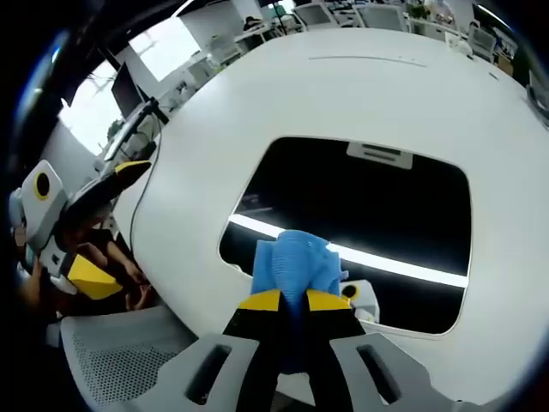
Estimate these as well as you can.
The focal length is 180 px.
The camera is separated from the surface at (220, 146) by 26 centimeters.
From the lens, the surface at (188, 89) is about 325 centimeters away.
The depth offset of the surface at (235, 94) relative to the surface at (240, 257) is 19 centimeters.
From the lens, the surface at (241, 115) is about 28 centimeters away.
The surface at (393, 277) sits 11 centimeters from the camera.
The surface at (189, 111) sits 44 centimeters from the camera.
